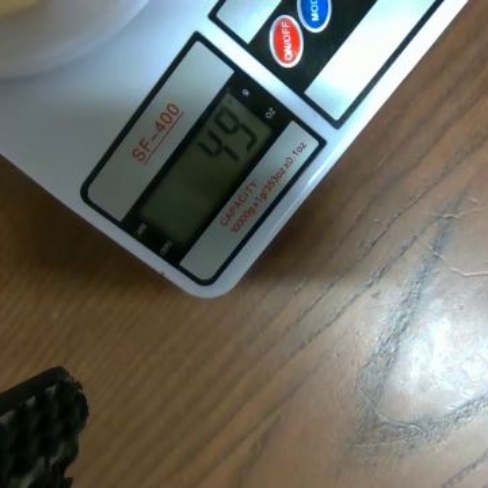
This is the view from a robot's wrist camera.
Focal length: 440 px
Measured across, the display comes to 21 mm.
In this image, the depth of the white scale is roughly 148 mm.
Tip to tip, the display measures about 52 mm.
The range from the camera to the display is 153 mm.
